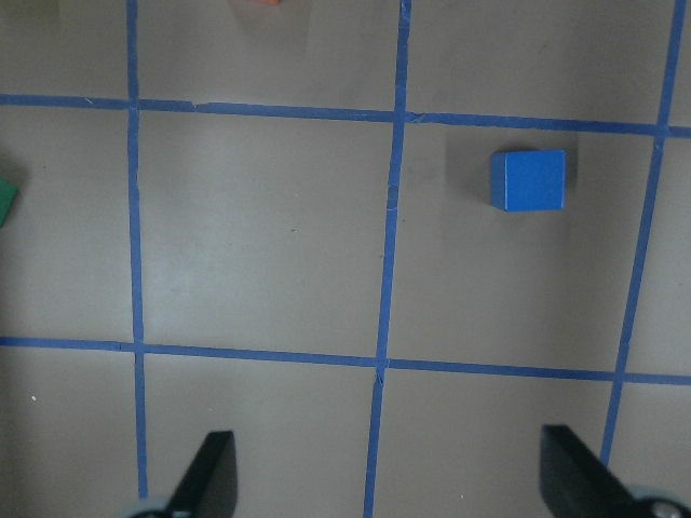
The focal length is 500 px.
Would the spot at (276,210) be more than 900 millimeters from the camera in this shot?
no
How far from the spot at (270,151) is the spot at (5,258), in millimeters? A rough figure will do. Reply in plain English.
It's about 283 millimeters.
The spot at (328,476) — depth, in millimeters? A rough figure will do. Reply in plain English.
531 millimeters or so.
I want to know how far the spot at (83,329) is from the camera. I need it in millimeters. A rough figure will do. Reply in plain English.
The spot at (83,329) sits about 503 millimeters away.
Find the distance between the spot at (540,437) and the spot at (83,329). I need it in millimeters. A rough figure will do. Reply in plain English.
About 476 millimeters apart.
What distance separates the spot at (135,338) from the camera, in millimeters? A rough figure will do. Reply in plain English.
504 millimeters or so.
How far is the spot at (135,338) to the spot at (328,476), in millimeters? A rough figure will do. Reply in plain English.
Best guess: 247 millimeters.
